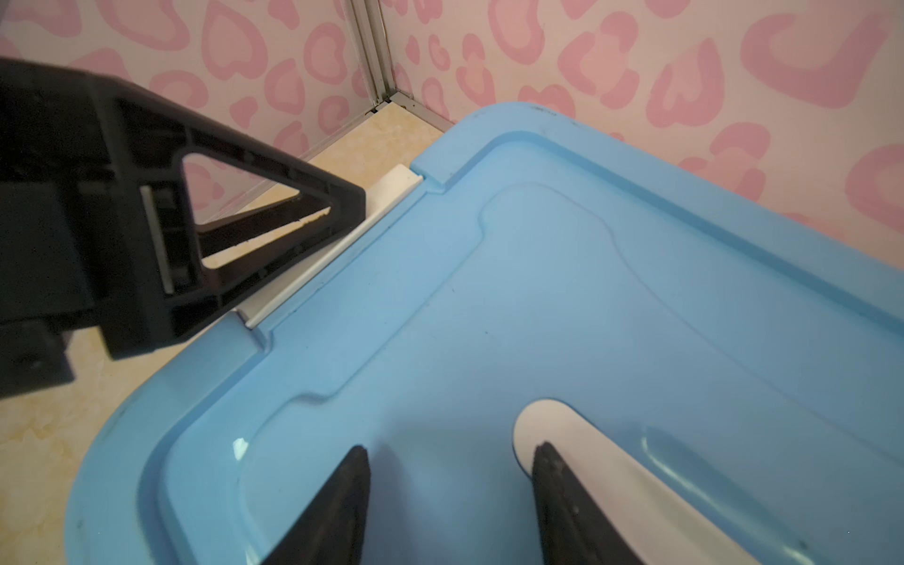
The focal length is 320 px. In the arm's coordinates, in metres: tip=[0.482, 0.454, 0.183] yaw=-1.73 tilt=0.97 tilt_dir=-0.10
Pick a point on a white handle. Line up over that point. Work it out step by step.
White handle: at (617, 469)
Going straight down, the gripper lands at: (446, 464)
Gap right in the image ≈ 0.049 m
Gap up in the image ≈ -0.002 m
Image right, in the arm's axes = (cos(yaw), sin(yaw)) = (cos(-1.73), sin(-1.73)) = (-0.159, -0.987)
Image up, in the arm's axes = (-sin(yaw), cos(yaw)) = (0.987, -0.159)
Move = gap right × image right + gap up × image up = 0.049 × (-0.159, -0.987) + (-0.002) × (0.987, -0.159) = (-0.010, -0.048) m
New position = tip + move = (0.482, 0.454) + (-0.010, -0.048) = (0.472, 0.406) m
Length of the move = √((-0.010)² + (-0.048)²) = 0.049 m
Lined up before the move (within 0.02 m)? 0.049 ≥ 0.02, so no
